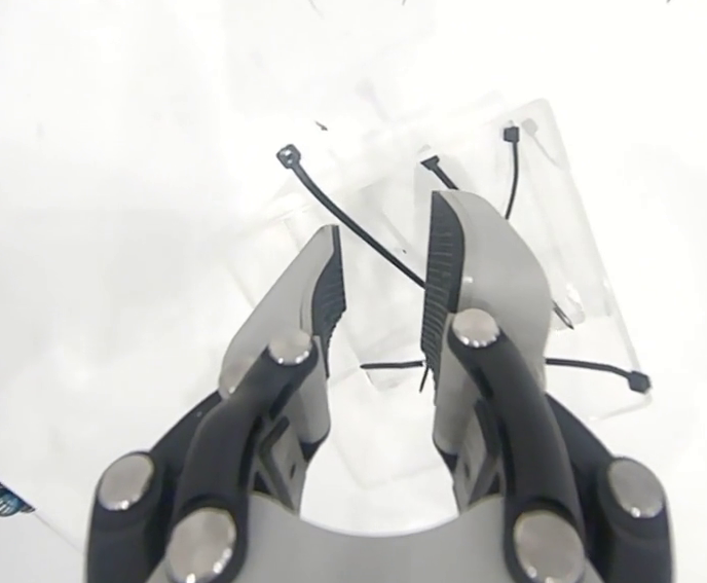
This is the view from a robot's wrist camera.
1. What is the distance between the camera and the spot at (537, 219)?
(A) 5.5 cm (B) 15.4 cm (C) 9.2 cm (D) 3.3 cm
B
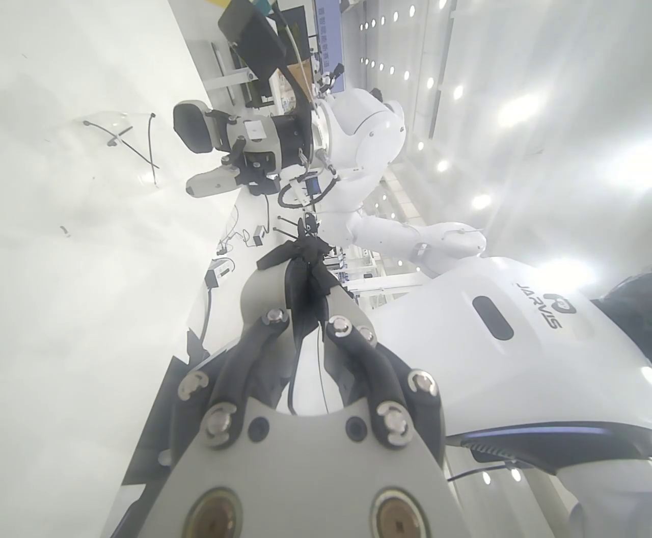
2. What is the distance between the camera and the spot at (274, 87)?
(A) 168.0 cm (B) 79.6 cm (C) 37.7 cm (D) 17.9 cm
A
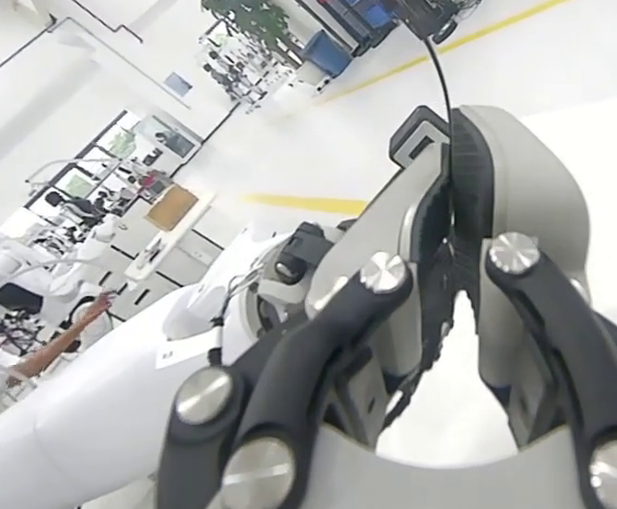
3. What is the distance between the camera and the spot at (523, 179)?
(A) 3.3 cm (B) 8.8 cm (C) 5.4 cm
B
